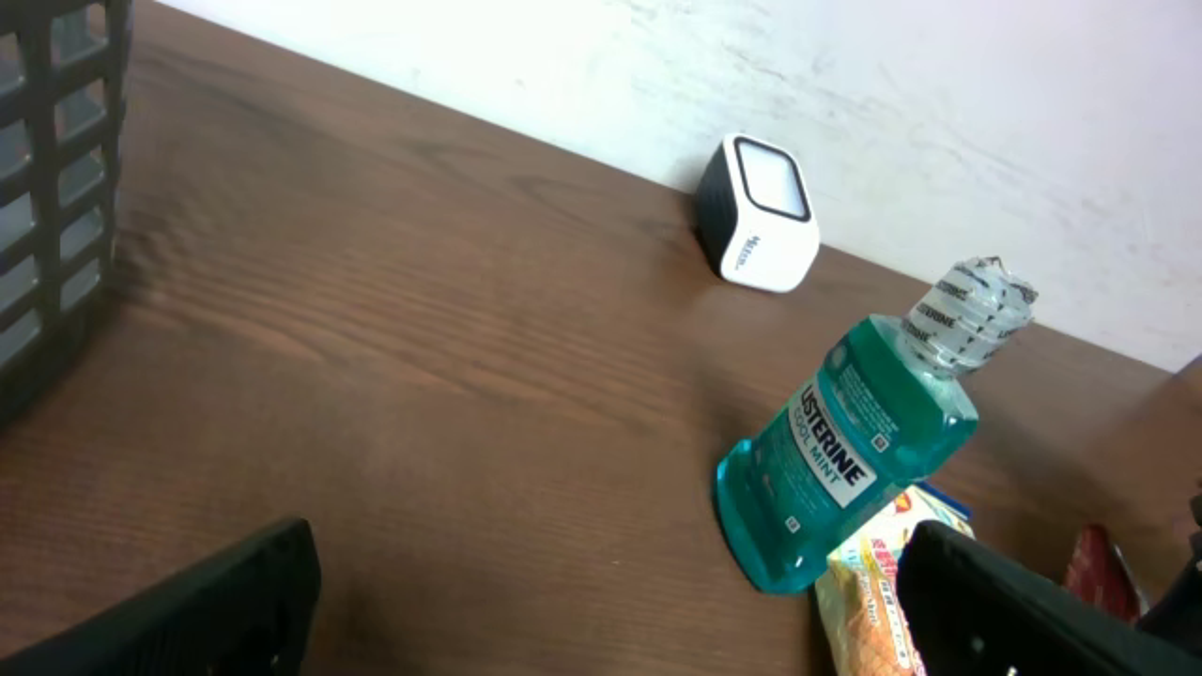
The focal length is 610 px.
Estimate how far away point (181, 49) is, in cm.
45.1
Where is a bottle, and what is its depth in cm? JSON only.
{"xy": [870, 425], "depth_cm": 24.5}
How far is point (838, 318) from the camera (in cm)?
56.6
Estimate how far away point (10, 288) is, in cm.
17.6
